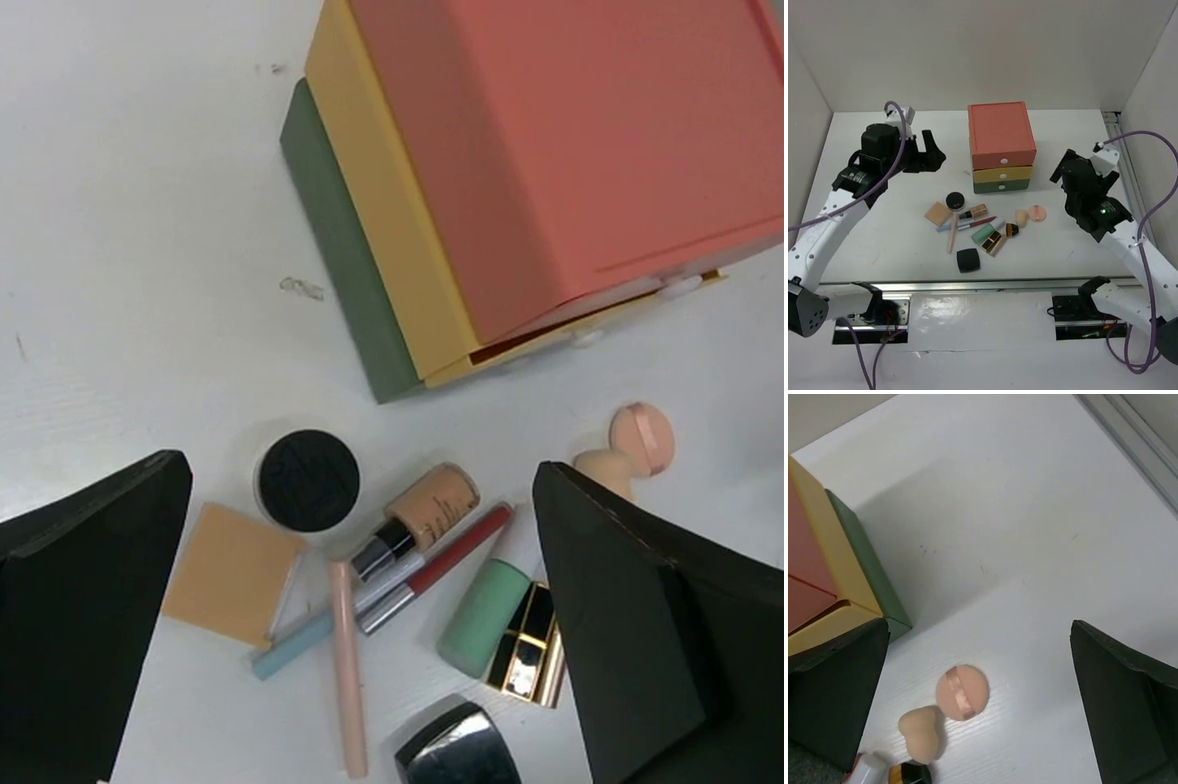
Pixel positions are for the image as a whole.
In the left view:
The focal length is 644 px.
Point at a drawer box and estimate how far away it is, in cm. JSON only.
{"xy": [580, 147], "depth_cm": 25.2}
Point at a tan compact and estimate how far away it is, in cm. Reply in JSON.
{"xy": [230, 570], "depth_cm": 37.5}
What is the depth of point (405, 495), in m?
0.412
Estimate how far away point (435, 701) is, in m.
0.410
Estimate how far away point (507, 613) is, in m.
0.412
